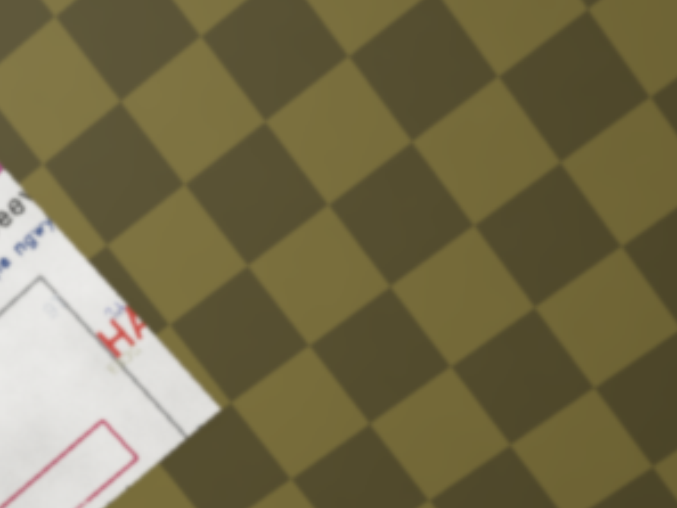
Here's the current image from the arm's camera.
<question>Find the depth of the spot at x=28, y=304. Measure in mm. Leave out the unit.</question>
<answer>309</answer>
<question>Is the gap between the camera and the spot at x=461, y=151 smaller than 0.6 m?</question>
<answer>Yes</answer>
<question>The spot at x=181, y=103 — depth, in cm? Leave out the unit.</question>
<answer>29.8</answer>
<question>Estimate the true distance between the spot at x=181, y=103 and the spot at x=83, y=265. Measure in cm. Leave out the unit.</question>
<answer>5.6</answer>
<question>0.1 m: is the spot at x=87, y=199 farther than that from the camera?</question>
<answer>Yes</answer>
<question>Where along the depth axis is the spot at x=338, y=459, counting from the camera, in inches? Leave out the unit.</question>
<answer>12.2</answer>
